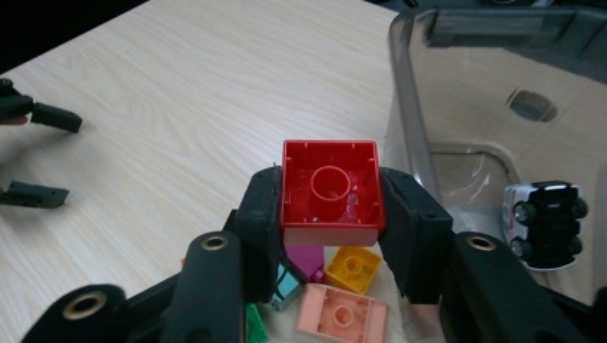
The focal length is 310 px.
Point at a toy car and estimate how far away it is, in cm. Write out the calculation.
Pixel: (544, 222)
Endpoints: (545, 182), (545, 270)
Size in pixels = 270 - 182 = 88 px
Physical size ≈ 6.6 cm
Depth = focal length · physical size / size in pixels = 310 · 6.6 / 88 = 23.2 cm
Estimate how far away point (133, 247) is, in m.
0.262
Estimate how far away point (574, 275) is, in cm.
23.6
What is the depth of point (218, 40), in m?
0.427
